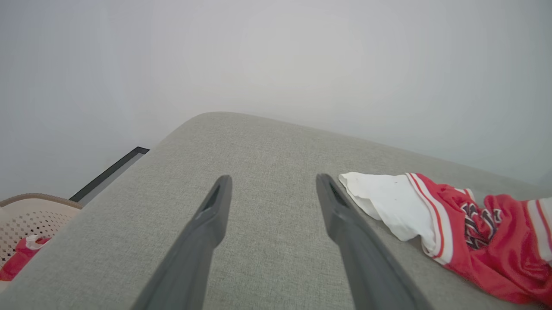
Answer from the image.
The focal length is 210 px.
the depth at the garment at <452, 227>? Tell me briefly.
The depth of the garment at <452, 227> is 23.1 cm.
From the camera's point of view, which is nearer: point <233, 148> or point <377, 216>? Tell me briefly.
From the camera's viewpoint, the closer of point <233, 148> and point <377, 216> is point <377, 216>.
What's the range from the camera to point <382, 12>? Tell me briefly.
The distance from the camera to point <382, 12> is 45.1 cm.
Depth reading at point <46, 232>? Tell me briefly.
From where the picture was taken, point <46, 232> is about 49.5 cm away.
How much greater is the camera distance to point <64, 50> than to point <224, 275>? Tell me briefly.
The depth of point <64, 50> exceeds that of point <224, 275> by 31.7 cm.
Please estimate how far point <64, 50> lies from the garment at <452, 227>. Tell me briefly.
Measured in 3D, the distance from point <64, 50> to the garment at <452, 227> is 87.4 cm.
